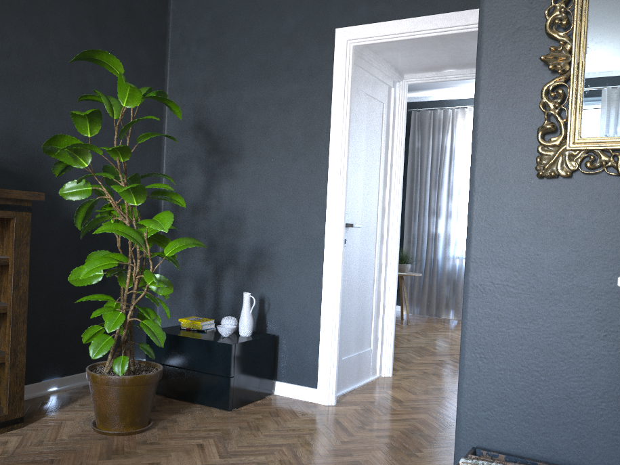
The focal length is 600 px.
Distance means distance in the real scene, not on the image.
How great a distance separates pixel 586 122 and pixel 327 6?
86.9 inches

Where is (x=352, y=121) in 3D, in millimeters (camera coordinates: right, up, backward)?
(267, 707, -3847)

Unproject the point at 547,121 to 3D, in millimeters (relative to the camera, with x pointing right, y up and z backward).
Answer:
(776, 362, -1981)

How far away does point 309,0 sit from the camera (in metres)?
3.79

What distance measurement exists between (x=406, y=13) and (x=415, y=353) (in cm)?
306

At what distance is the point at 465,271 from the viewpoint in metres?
2.13

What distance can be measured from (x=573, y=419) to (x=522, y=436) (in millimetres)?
178

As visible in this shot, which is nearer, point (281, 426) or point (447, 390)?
point (281, 426)

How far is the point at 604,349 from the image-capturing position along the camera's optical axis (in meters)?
1.91

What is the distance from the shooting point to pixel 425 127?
26.7 ft

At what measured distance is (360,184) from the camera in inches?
159

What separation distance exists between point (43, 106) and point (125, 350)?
153 centimetres

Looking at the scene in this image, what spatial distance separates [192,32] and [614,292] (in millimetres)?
3345

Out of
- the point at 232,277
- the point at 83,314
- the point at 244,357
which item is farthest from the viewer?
the point at 232,277

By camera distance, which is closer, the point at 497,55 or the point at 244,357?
the point at 497,55

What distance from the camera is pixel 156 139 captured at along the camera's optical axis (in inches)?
168

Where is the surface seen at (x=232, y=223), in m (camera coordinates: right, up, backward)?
(-0.52, 0.06, -4.04)

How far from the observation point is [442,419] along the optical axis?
3.44 metres

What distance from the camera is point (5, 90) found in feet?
10.7

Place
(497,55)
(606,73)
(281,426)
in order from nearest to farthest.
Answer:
(606,73) < (497,55) < (281,426)

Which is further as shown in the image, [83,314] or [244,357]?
[83,314]

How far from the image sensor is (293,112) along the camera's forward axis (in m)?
3.83

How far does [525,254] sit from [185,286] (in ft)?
8.95
